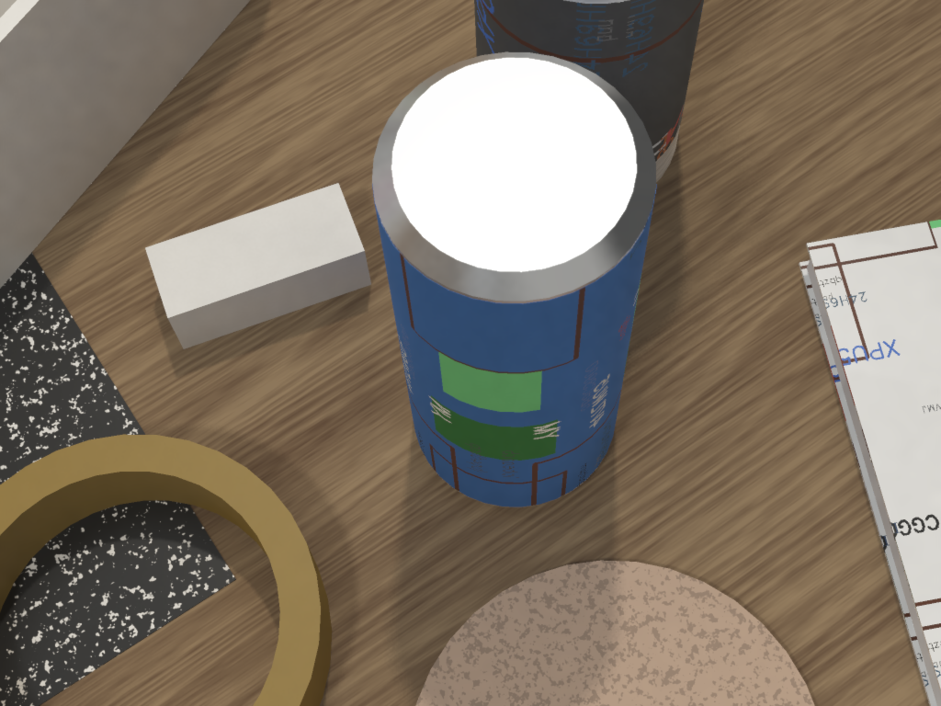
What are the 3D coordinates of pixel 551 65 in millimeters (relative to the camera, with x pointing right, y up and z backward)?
(15, 54, -290)

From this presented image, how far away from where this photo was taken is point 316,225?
0.406 m

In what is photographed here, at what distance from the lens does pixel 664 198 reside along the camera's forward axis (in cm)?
43.0

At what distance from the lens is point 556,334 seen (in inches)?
11.50

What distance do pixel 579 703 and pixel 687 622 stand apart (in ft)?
0.110

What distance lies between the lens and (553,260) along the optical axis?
0.899 feet

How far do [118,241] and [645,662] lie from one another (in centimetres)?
18.5

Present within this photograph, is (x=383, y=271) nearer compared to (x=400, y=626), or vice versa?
(x=400, y=626)

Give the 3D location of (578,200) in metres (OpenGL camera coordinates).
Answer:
(0.020, 0.028, -0.279)

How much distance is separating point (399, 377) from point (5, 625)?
0.119 metres

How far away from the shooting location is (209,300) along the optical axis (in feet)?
1.307

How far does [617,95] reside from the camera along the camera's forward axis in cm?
29.1

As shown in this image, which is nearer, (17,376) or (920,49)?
(17,376)

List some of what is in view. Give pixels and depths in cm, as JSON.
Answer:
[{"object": "block", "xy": [259, 266], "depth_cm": 40.2}]

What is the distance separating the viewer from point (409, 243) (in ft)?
0.915

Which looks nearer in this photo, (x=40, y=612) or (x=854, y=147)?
(x=40, y=612)

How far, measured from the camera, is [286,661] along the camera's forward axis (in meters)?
0.358

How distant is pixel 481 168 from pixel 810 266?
161 millimetres
